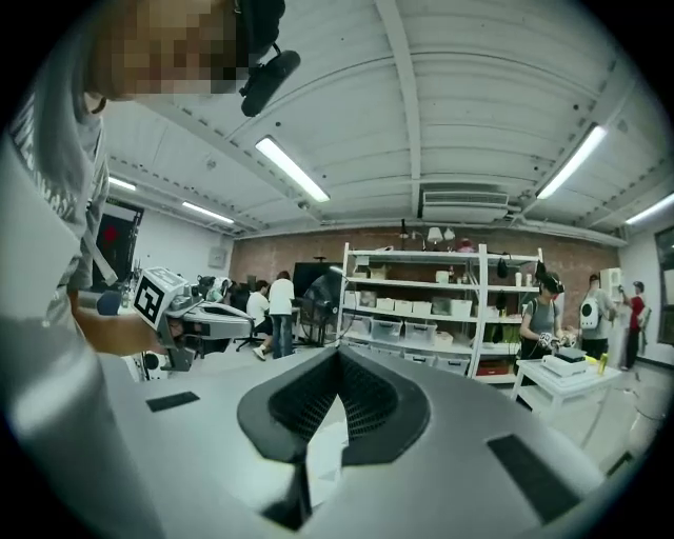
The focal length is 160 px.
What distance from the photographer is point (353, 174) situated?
6.903 feet

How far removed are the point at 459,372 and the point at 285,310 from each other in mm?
2642

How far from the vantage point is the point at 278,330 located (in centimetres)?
241.7

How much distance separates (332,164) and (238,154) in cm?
126.3

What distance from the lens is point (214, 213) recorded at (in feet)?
10.087

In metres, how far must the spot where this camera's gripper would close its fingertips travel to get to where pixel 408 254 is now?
2.282

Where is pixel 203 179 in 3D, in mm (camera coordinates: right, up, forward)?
(-2457, 1689, 2171)

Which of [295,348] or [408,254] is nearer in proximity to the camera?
[408,254]

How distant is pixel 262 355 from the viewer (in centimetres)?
227.1

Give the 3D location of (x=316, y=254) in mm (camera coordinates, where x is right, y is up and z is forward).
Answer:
(-472, 381, 3548)

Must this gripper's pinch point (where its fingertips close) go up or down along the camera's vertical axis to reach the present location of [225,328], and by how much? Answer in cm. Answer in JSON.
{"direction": "down", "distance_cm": 3.0}

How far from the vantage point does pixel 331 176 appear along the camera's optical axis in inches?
86.33

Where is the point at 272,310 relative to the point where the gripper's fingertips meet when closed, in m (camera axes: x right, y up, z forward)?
(-1.021, -0.562, 2.264)

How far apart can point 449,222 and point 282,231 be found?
3777 mm

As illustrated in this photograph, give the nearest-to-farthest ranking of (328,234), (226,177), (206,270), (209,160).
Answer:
(209,160) → (226,177) → (328,234) → (206,270)

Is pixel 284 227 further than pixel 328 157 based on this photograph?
Yes

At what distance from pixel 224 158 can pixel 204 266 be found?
13.558 ft

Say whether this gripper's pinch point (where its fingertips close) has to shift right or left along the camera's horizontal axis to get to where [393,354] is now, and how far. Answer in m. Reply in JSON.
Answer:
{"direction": "right", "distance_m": 0.780}

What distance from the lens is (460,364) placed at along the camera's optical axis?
158.6 centimetres

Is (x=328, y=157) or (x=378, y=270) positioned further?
(x=378, y=270)

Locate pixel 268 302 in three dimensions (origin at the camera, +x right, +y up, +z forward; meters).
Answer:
(-1.252, -0.570, 2.710)

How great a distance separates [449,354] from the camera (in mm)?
1776

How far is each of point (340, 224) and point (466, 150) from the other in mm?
2523

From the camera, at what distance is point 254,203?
3149 millimetres

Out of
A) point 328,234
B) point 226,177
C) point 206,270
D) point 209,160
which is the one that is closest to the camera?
point 209,160

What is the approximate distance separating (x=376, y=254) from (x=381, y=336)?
118.9 cm

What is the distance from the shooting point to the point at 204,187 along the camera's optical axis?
243.8cm
